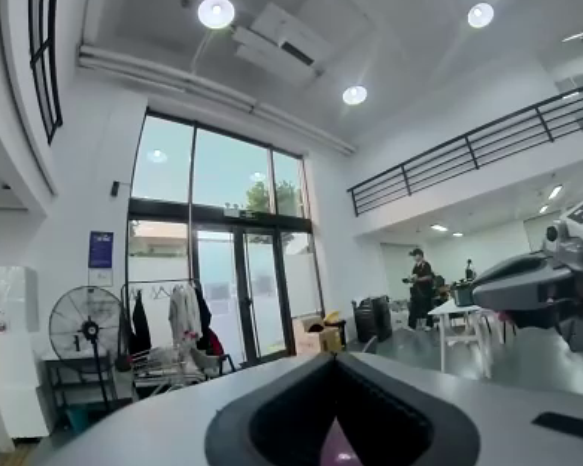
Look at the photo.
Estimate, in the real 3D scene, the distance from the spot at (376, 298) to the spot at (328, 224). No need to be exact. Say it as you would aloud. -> six feet
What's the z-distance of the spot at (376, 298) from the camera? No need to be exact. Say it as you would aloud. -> thirteen feet
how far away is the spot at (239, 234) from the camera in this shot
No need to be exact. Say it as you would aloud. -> thirteen feet
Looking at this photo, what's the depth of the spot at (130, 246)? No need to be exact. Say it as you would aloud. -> nine feet
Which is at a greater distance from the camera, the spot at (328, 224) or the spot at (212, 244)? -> the spot at (328, 224)
